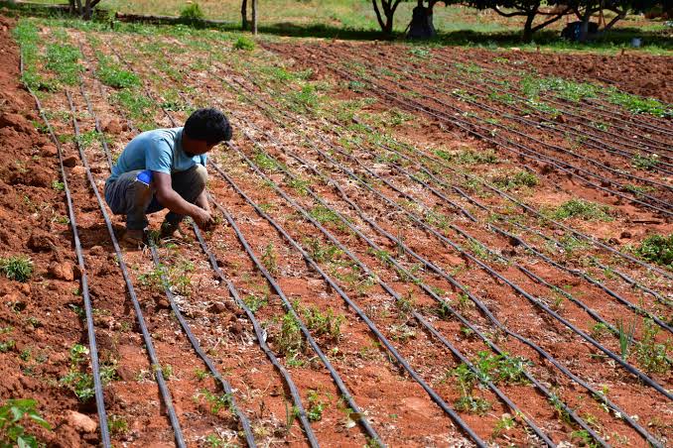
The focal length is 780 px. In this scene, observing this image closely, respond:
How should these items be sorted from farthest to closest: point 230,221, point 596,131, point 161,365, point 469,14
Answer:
point 469,14 → point 596,131 → point 230,221 → point 161,365

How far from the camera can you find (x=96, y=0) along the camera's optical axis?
72.3 feet

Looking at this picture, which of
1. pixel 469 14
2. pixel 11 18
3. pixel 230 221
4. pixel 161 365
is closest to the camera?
pixel 161 365

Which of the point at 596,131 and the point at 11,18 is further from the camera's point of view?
the point at 11,18

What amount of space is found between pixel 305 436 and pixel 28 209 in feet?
10.0

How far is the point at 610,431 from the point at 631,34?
22.6 m

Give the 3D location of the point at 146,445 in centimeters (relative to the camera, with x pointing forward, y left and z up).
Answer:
(304, 74, -87)

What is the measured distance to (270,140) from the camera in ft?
25.8

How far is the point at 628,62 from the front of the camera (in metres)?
15.2

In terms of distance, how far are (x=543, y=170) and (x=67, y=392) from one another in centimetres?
547

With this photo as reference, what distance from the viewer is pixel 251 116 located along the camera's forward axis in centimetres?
885

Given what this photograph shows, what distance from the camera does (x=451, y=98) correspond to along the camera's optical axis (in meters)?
10.8

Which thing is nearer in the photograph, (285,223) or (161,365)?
(161,365)

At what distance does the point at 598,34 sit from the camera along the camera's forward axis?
21891 mm

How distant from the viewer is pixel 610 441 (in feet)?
10.9

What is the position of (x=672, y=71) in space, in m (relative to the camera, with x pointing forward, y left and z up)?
(14.04, -6.07, 2.75)

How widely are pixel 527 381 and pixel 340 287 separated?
1.32 metres

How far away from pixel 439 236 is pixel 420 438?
253 centimetres

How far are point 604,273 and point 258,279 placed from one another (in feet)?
7.68

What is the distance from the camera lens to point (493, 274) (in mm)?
5051

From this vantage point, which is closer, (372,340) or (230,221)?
(372,340)

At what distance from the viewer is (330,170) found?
704cm

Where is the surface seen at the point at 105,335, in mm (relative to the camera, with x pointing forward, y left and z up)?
(3783, 1124, -544)
